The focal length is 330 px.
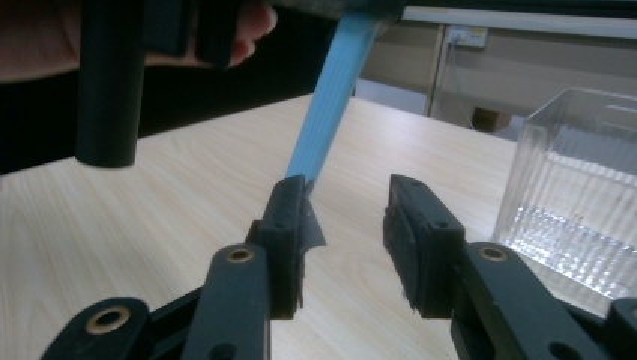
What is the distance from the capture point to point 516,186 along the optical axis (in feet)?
0.810

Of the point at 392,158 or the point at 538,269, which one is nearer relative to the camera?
the point at 538,269

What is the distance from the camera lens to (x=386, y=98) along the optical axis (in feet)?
7.737

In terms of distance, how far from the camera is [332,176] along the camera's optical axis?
371mm

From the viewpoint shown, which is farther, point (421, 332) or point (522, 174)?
point (522, 174)

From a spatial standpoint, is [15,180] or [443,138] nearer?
[15,180]

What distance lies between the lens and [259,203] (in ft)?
1.063

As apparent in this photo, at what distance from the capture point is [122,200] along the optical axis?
32.4 centimetres

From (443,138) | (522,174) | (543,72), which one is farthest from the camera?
(543,72)

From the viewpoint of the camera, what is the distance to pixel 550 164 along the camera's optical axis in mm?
223

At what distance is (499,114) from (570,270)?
196.8 centimetres

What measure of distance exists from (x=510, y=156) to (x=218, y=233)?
0.369m

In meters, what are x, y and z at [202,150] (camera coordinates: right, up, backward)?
(-0.149, 0.037, -0.421)

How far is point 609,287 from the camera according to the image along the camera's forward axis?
22.3 centimetres

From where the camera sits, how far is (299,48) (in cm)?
141.9

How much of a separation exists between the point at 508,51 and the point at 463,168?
1253 mm

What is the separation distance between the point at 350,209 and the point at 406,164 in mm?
120

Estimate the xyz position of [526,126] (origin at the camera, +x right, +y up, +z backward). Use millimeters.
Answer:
(146, 37, -227)

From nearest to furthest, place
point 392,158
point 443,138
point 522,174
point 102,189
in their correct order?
point 522,174
point 102,189
point 392,158
point 443,138

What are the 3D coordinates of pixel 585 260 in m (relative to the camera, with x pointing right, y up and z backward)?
(0.188, -0.057, -0.228)

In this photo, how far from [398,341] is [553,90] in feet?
4.862

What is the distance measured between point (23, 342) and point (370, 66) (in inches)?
73.72

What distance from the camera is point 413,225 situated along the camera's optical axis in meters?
0.082
